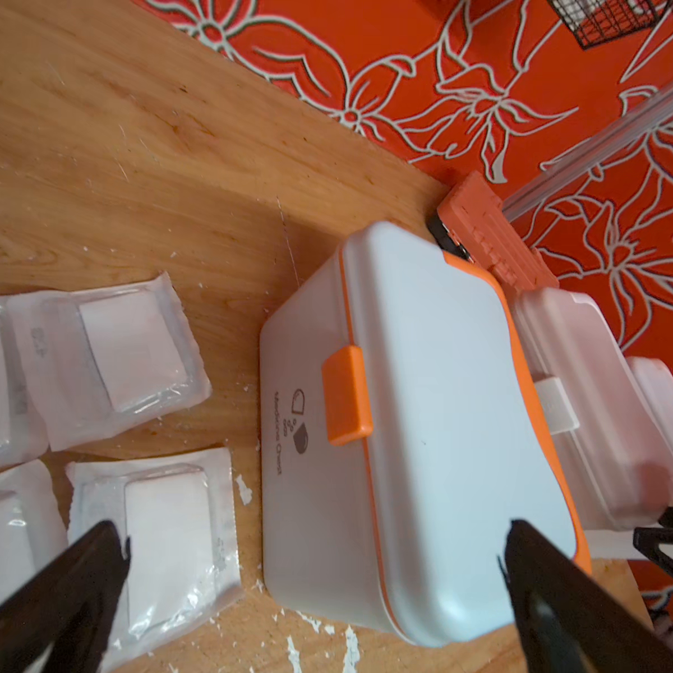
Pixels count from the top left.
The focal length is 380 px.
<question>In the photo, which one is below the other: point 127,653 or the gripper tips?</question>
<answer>Point 127,653 appears below the gripper tips in the photo.</answer>
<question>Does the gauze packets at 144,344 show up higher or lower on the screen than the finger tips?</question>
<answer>The gauze packets at 144,344 is higher in the 2D image.</answer>
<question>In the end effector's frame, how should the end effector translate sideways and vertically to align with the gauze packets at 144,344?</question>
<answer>Move 12.2 centimetres left and 4.5 centimetres down.</answer>
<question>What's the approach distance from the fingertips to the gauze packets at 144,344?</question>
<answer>Still 17.3 centimetres.</answer>
